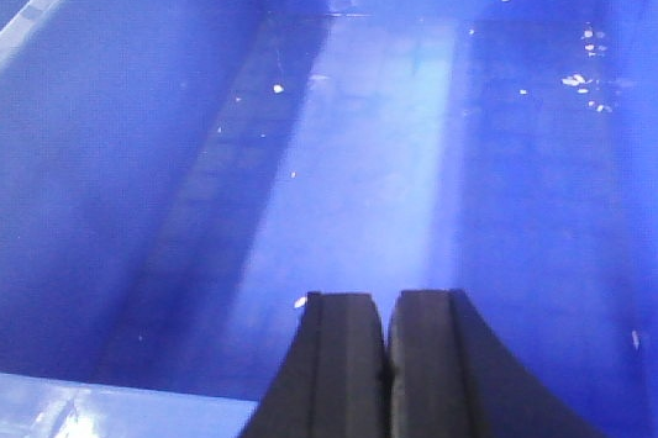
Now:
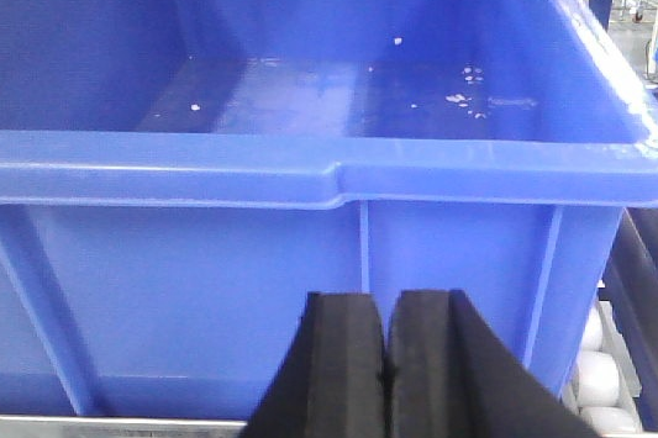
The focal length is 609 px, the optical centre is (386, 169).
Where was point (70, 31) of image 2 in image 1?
[142, 41]
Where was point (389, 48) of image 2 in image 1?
[495, 6]
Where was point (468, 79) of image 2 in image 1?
[589, 49]
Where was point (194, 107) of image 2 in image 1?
[276, 89]
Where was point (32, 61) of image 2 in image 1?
[103, 96]
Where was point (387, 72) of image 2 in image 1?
[490, 36]
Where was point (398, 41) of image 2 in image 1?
out of view
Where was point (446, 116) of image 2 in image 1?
[561, 107]
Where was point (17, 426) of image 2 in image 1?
out of view
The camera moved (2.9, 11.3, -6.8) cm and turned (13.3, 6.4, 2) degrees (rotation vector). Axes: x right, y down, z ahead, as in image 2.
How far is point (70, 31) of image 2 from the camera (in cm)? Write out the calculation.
Match in image 1: (142, 41)
Lens distortion: small
Without the rotation = (142, 41) rotated by (-13.3, -6.4, -2) degrees = (63, 191)
Disparity in y = 191 - 31 = 160 px
Pixels from centre = 191 - 169 = 22 px
Depth = (focal length * move down - pixels from centre * move ahead) / disparity = (609 * 11.3 - 22 * (-6.8)) / 160 = (6881.7 - (-149.6)) / 160 = 7031.3 / 160 = 43.9 cm
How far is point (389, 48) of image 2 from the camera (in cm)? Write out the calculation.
Match in image 1: (495, 6)
Lens distortion: small
Without the rotation = (495, 6) rotated by (-13.3, -6.4, -2) degrees = (420, 150)
Disparity in y = 150 - 48 = 102 px
Pixels from centre = 150 - 169 = -19 px
Depth = (focal length * move down - pixels from centre * move ahead) / disparity = (609 * 11.3 - (-19) * (-6.8)) / 102 = (6881.7 - 129.2) / 102 = 6752.5 / 102 = 66.2 cm
